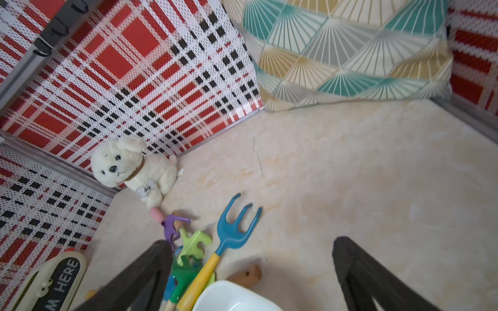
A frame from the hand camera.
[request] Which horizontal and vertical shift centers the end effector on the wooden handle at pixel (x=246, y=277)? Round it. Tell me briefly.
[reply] You'd go 1cm left and 20cm down.
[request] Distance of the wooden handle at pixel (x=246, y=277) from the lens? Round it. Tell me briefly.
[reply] Roughly 27cm from the viewpoint.
